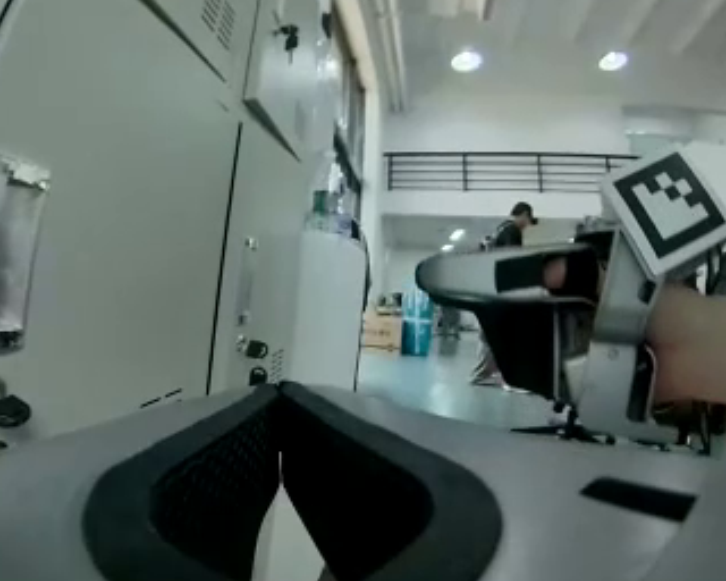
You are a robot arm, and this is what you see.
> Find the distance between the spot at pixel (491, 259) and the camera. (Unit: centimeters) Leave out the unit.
21.1
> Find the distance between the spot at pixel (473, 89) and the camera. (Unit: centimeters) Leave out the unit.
566.9
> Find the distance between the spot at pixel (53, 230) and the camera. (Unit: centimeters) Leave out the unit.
14.9
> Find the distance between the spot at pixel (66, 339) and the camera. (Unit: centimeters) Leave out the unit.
17.2
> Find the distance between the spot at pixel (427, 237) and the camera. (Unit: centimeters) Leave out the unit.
605.5
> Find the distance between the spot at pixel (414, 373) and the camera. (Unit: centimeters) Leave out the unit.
362.0
